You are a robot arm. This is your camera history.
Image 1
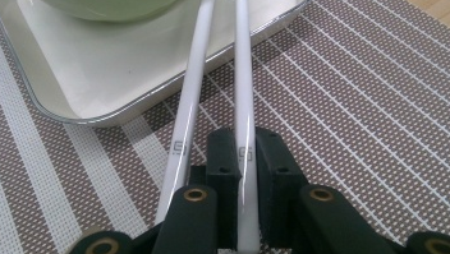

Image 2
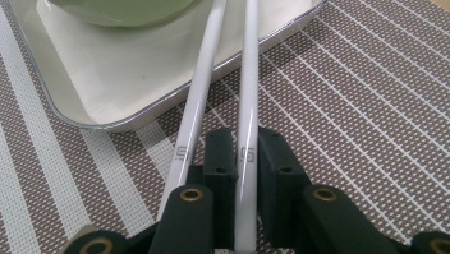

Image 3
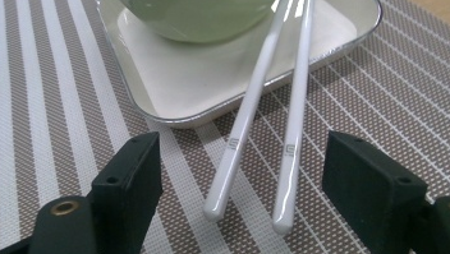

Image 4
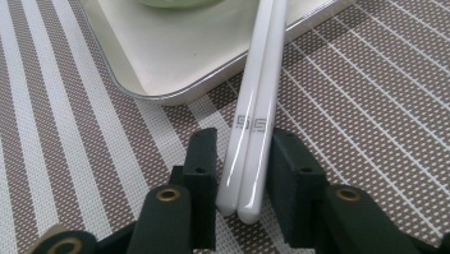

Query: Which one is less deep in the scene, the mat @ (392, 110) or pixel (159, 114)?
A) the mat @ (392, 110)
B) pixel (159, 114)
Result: A
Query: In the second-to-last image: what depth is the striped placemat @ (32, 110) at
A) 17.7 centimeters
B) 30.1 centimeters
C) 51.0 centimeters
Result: A
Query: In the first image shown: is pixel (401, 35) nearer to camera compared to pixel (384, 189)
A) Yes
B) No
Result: B
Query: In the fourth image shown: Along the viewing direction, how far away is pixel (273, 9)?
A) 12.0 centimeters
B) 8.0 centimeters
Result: A
